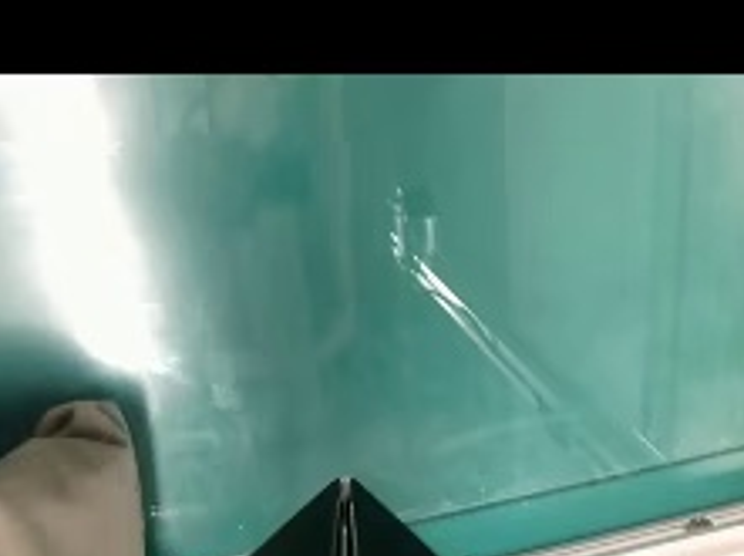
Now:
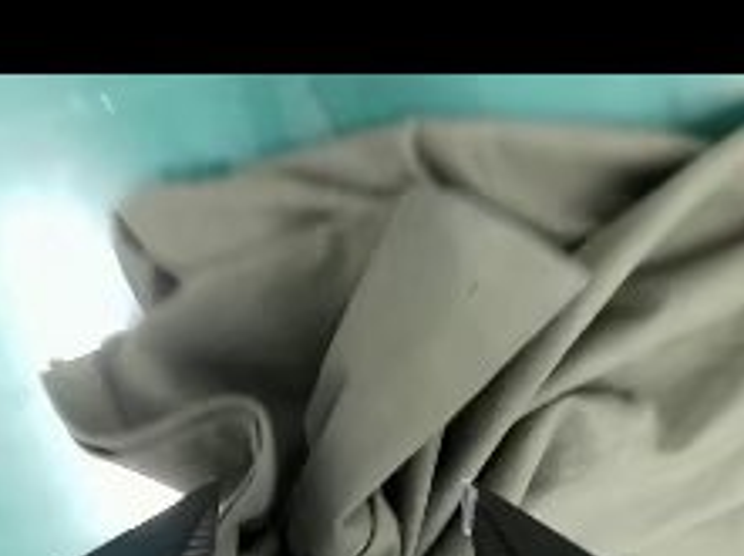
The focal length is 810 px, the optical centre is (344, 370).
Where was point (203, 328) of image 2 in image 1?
out of view
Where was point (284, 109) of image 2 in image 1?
out of view
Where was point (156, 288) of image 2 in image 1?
out of view
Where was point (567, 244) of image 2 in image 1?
out of view
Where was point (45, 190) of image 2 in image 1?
out of view
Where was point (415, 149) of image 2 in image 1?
out of view
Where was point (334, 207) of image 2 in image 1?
out of view
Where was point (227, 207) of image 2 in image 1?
out of view
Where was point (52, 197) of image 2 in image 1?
out of view
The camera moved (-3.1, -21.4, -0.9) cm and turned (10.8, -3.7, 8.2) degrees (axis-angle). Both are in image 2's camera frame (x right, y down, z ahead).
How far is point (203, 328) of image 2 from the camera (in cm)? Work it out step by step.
Same point in image 1: out of view, so can't triangulate
Depth by eye ≈ 25.7 cm
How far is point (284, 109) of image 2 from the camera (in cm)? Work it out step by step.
Same point in image 1: out of view, so can't triangulate
Depth by eye ≈ 26.1 cm
